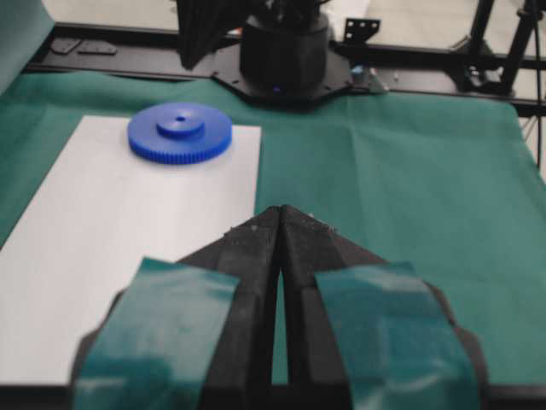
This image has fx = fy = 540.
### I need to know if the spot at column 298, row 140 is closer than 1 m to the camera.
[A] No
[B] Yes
[B]

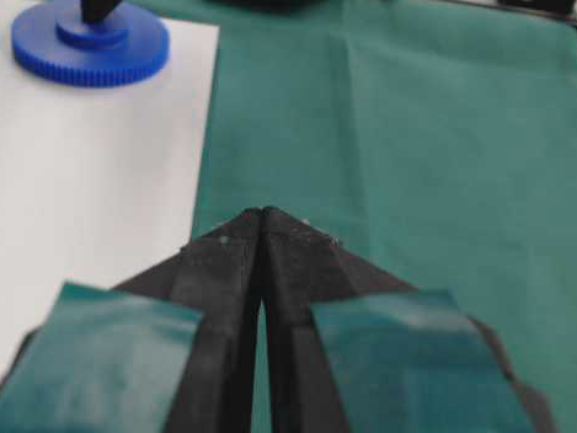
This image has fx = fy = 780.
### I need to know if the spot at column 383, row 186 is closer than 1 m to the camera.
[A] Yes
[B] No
[A]

